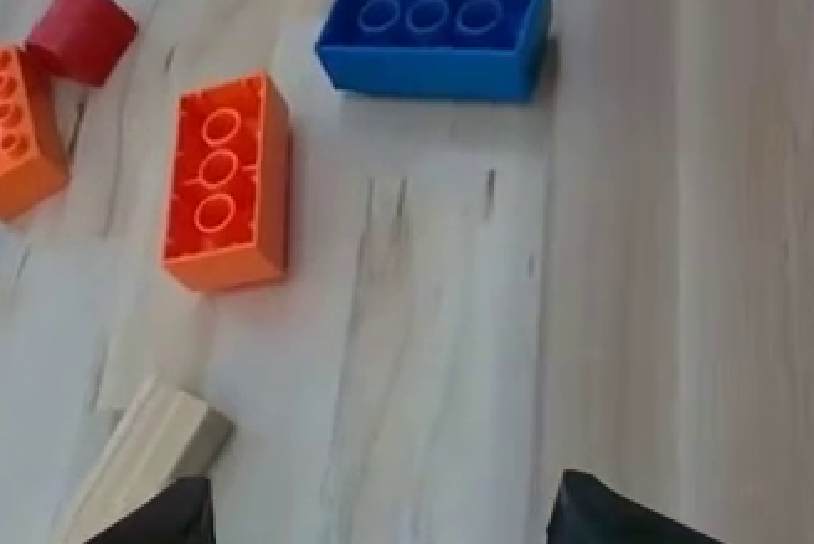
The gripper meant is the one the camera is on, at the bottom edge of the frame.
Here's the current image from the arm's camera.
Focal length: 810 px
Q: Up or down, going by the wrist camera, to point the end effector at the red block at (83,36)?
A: Up.
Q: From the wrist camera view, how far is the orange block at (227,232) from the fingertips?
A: Approximately 0.145 m.
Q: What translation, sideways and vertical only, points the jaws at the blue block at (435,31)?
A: Right 0.028 m, up 0.071 m.
